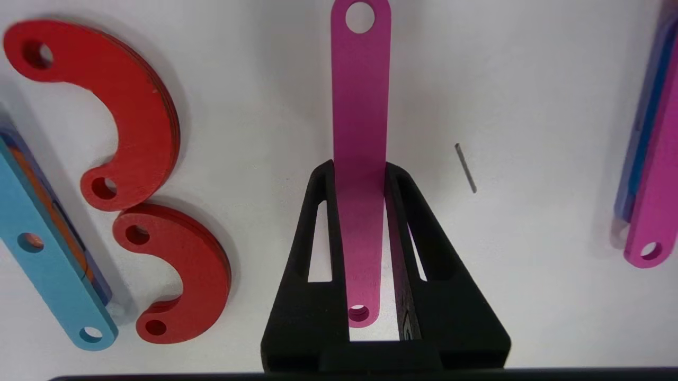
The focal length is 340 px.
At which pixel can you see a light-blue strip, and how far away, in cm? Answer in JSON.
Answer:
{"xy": [47, 248], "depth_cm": 13.8}

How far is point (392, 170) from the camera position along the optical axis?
11.8 centimetres

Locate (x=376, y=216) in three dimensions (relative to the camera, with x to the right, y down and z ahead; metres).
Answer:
(0.015, 0.011, 0.126)

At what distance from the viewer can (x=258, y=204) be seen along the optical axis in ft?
0.49

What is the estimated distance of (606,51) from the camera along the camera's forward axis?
0.13 meters

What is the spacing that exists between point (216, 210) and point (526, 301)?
0.16 metres

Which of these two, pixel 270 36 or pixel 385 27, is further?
pixel 270 36

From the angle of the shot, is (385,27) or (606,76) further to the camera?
(606,76)

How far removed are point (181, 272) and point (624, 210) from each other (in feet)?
0.67

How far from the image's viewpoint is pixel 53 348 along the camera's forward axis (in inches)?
6.80

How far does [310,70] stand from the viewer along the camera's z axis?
129mm

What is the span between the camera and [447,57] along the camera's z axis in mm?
130

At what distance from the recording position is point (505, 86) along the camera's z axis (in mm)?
135

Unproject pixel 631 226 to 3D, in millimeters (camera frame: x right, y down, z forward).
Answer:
(134, 17, 153)

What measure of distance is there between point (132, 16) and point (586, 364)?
0.28m

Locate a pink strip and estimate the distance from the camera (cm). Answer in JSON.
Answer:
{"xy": [360, 132], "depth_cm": 11.4}

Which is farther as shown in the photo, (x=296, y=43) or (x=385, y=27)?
(x=296, y=43)

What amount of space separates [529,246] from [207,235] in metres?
0.15

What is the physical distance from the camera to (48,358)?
6.87 inches
